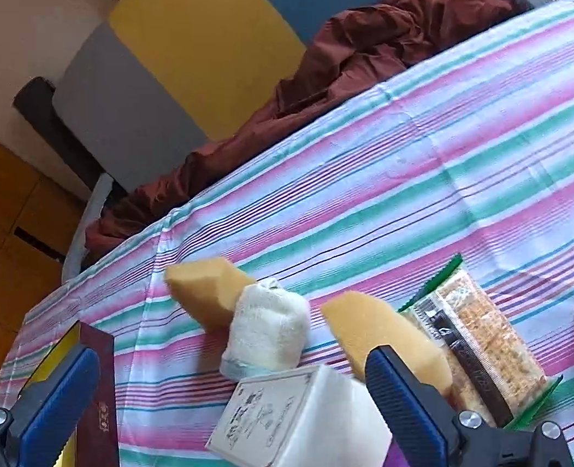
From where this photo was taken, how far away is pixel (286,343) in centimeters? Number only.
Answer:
21.4
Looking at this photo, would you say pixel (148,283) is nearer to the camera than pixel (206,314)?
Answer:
no
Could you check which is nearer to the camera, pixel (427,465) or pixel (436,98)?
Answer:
pixel (427,465)
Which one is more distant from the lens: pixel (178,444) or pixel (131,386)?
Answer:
pixel (131,386)
